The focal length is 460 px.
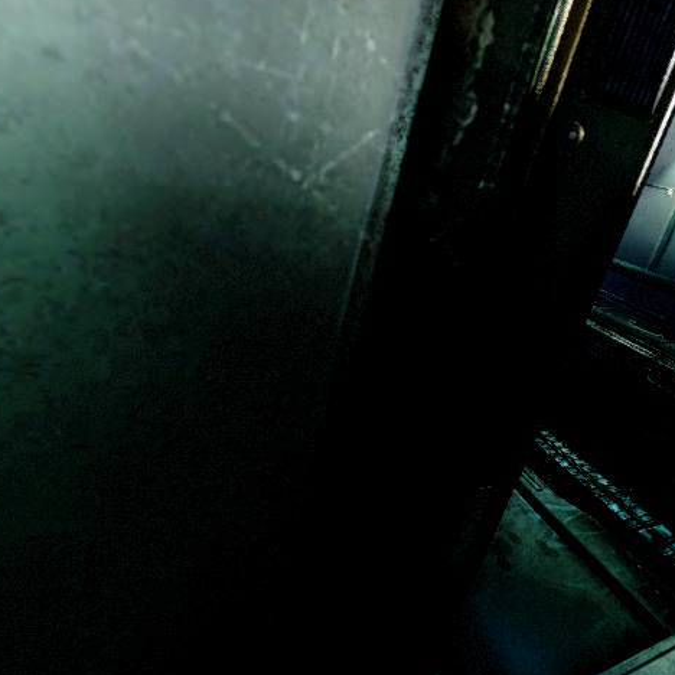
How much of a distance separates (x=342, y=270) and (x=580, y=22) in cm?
45

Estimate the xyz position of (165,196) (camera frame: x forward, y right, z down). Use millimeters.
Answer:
(473, -180, -149)

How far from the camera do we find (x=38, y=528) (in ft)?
1.99

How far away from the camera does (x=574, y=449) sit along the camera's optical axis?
440cm

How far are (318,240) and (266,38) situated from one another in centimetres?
22

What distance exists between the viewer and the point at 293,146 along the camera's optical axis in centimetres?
50

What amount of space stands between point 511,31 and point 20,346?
0.67 m

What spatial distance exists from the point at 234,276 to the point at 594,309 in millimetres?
10564

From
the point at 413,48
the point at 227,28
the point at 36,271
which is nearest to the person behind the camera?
the point at 227,28

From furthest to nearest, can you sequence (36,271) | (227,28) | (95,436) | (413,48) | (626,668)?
(626,668)
(95,436)
(413,48)
(36,271)
(227,28)

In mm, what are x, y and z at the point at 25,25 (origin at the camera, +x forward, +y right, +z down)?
(365, -261, -262)

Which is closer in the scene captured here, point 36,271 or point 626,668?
point 36,271

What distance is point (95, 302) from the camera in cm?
50

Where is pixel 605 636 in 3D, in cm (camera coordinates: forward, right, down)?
(277, 151, 166)

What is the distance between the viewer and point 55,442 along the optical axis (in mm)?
560

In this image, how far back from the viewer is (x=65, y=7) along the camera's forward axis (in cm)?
37

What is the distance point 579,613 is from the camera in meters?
2.86

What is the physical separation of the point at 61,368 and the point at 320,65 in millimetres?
433

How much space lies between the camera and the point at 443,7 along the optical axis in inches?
19.1

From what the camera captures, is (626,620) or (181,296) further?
(626,620)

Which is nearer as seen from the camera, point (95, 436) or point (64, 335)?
point (64, 335)

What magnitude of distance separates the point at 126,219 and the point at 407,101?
344 mm

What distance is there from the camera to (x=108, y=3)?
1.24 feet
